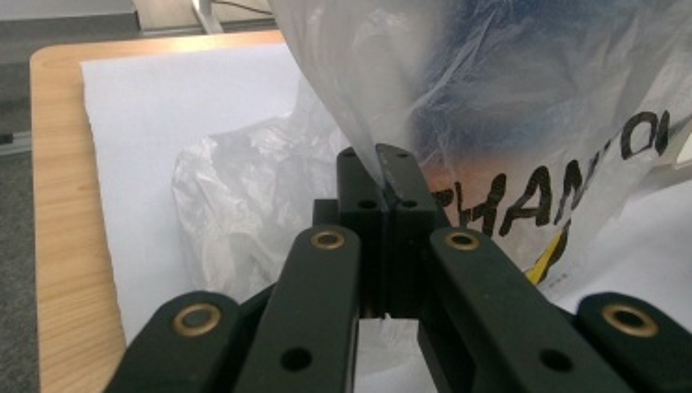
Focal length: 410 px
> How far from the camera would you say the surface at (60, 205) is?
27.9 cm
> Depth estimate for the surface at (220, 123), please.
33.7 cm
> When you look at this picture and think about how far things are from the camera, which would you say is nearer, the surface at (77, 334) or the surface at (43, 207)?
the surface at (77, 334)
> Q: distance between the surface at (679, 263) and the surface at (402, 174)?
34.1 cm
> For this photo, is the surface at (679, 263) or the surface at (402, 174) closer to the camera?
the surface at (402, 174)
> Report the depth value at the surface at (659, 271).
31.2 cm
